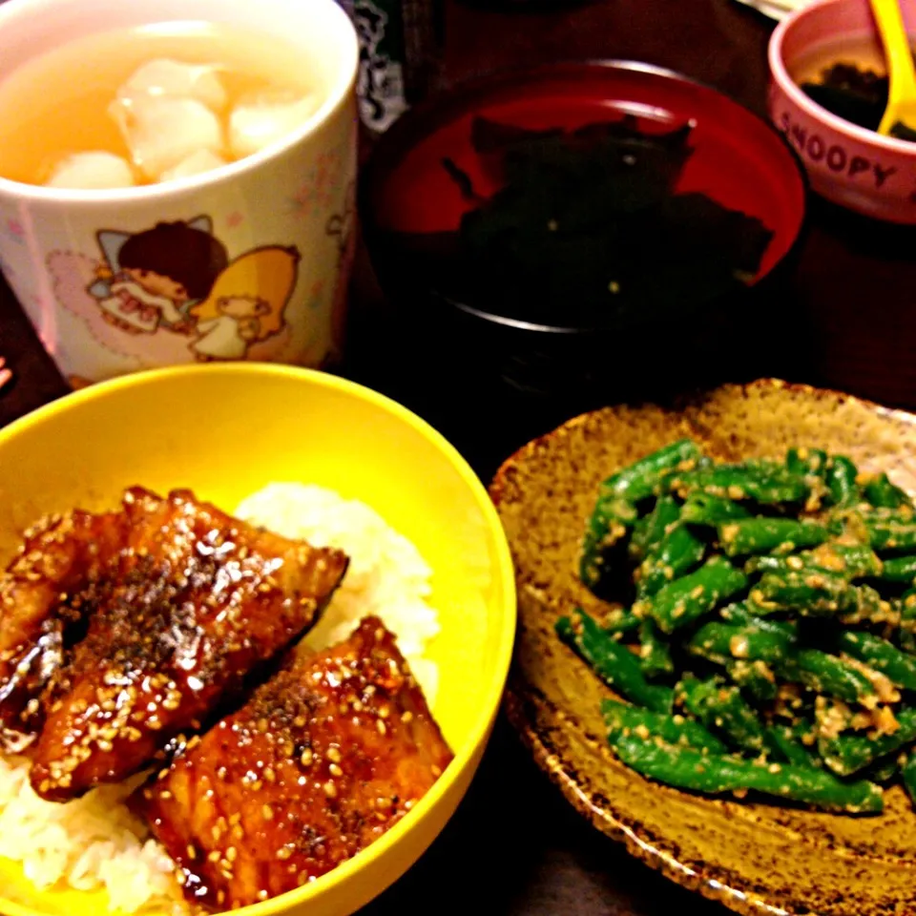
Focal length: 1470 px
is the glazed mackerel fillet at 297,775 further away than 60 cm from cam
no
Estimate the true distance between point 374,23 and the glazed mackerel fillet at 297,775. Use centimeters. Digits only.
22.0
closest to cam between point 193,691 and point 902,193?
point 193,691
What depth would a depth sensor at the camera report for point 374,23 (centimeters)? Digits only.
42.1
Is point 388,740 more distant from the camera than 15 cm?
yes
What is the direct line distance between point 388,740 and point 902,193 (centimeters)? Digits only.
24.4
